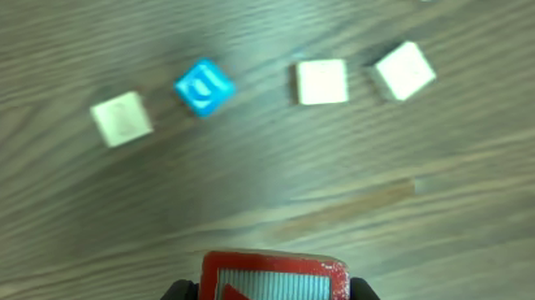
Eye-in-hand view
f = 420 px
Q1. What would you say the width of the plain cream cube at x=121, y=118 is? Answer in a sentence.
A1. The span of the plain cream cube at x=121, y=118 from edge to edge is 3.5 cm.

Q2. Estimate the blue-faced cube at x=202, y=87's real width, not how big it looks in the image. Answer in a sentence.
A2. The width across the blue-faced cube at x=202, y=87 works out to 3.3 cm.

